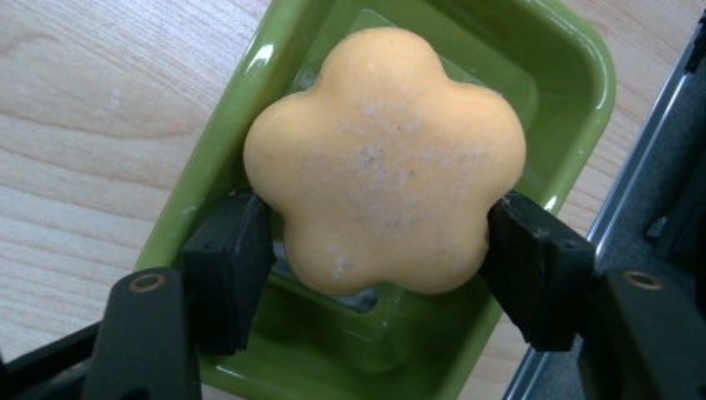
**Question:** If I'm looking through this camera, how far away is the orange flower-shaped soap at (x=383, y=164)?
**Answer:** 0.071 m.

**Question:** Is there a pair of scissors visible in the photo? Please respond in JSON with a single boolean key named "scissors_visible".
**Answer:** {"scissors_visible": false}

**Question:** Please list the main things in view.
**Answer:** Flower-shaped object, green dish, black gripper fingers, wooden surface

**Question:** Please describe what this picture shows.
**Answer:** Two black gripper fingers are positioned on either side of a yellow-orange, flower-shaped object over a green dish on a light wooden surface.

